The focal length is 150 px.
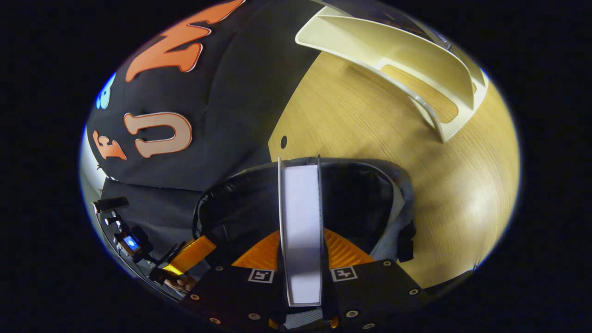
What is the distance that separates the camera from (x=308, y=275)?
0.329 ft

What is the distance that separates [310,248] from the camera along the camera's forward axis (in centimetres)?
11.0

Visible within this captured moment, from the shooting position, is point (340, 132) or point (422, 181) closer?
point (422, 181)

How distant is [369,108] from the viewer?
0.255 metres

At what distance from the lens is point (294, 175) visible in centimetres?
13.2

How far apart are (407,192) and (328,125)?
0.891 ft

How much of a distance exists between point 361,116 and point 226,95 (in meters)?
0.439

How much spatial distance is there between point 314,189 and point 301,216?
0.029 meters

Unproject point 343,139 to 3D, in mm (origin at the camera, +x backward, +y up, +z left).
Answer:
(-323, 80, -106)

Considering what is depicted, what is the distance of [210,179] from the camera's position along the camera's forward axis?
836 mm

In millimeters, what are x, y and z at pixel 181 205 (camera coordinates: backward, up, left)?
(-518, -187, 536)

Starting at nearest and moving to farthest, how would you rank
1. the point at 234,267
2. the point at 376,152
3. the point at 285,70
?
the point at 234,267
the point at 376,152
the point at 285,70

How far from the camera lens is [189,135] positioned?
48.4cm

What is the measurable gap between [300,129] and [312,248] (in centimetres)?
44.5

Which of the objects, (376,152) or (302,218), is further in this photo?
(376,152)

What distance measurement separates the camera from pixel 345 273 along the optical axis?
6.2 centimetres

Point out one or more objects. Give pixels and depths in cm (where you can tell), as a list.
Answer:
- schoolbag (370, 199)
- pale wooden counter (370, 139): 25.8 cm

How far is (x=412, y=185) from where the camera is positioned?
0.183 metres
